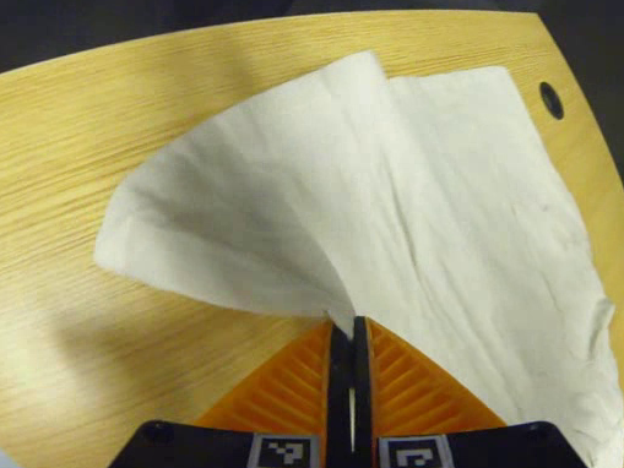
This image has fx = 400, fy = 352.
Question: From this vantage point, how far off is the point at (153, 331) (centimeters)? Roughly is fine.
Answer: Close to 18 centimeters.

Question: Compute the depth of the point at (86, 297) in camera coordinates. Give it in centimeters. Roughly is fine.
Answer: Depth: 16 centimeters.

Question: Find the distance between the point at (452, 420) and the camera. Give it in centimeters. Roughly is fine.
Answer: That's 9 centimeters.

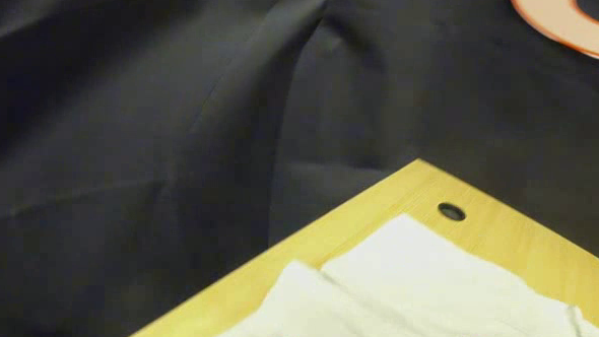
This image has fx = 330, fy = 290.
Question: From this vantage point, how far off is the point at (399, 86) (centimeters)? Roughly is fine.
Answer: Close to 59 centimeters.

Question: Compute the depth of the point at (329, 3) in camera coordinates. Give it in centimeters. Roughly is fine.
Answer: Depth: 54 centimeters.

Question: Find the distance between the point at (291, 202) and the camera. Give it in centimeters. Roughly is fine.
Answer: That's 73 centimeters.

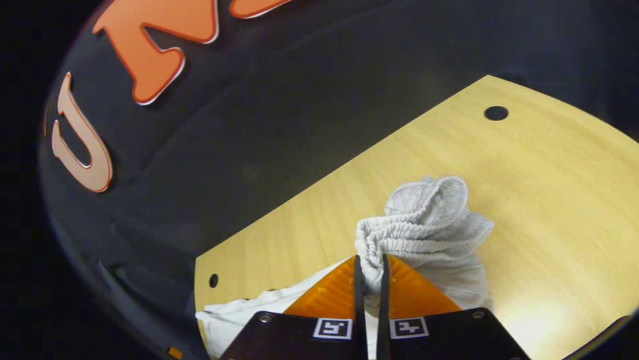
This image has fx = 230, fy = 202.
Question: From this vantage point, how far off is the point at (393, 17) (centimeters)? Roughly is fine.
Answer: Close to 28 centimeters.

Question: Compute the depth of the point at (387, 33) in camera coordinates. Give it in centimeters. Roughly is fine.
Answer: Depth: 31 centimeters.

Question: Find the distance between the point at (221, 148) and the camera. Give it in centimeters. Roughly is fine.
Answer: That's 42 centimeters.

